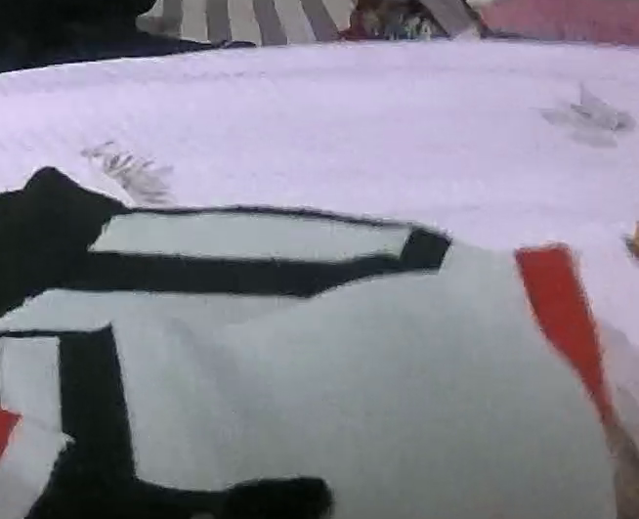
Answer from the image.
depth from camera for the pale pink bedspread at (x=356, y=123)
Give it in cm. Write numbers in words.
Thirty-four centimetres.

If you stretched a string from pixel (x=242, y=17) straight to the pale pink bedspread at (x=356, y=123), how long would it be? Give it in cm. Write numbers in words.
One hundred nineteen centimetres.

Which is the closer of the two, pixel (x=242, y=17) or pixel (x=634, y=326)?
Pixel (x=634, y=326).

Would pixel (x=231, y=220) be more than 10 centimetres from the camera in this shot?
Yes.

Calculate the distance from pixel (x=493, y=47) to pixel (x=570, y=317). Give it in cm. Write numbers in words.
Twenty-six centimetres.

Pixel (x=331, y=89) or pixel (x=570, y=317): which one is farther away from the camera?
Pixel (x=331, y=89).

